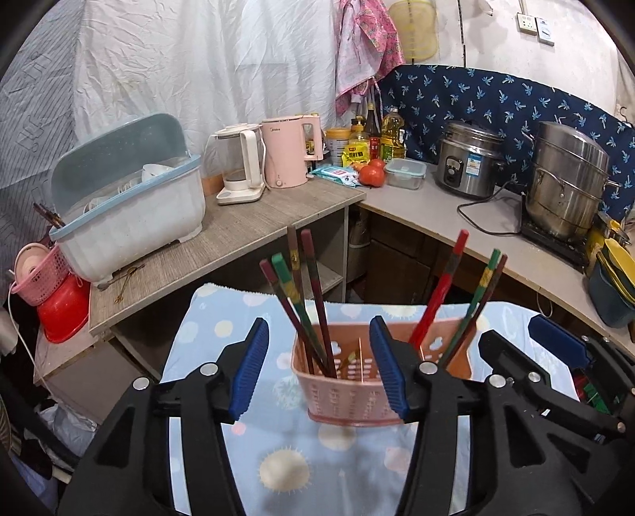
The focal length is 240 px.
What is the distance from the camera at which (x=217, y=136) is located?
2.002 ft

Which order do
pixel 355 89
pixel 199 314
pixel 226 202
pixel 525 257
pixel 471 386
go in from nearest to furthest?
pixel 471 386 → pixel 199 314 → pixel 525 257 → pixel 226 202 → pixel 355 89

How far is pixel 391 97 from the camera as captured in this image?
103.1 cm

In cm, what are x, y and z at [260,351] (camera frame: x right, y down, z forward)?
(-2.6, 4.3, 10.5)

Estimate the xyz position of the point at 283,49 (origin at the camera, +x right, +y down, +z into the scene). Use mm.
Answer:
(-131, -804, 683)

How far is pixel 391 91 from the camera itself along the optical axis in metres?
1.01

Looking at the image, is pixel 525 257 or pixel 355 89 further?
pixel 355 89

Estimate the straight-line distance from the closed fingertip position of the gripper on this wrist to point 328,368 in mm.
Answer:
129

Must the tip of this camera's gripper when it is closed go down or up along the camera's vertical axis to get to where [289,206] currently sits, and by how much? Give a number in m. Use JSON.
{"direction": "up", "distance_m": 0.174}

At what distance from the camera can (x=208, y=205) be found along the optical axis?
700 mm

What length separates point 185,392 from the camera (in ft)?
0.20

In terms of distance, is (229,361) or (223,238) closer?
(229,361)

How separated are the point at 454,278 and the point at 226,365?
75.8cm

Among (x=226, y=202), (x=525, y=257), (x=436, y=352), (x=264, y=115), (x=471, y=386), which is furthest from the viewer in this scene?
(x=264, y=115)

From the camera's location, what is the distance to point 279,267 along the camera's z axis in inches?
6.05

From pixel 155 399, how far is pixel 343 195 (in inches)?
27.48

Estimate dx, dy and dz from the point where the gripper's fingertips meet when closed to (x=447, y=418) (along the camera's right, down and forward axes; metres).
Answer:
(0.037, 0.011, -0.079)

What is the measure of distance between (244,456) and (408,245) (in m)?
0.77

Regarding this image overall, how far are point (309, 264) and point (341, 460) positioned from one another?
247 mm

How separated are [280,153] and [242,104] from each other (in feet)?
0.86

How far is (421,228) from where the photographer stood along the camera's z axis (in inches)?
23.76

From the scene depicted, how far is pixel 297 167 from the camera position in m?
0.75

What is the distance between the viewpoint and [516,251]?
0.49m

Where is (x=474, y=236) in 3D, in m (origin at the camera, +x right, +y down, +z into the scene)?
(0.419, -0.057, 0.555)

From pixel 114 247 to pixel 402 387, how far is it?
0.56m

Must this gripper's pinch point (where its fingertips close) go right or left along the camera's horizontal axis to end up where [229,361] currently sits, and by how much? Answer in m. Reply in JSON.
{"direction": "left", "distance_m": 0.033}

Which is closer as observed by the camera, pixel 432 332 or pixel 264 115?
pixel 432 332
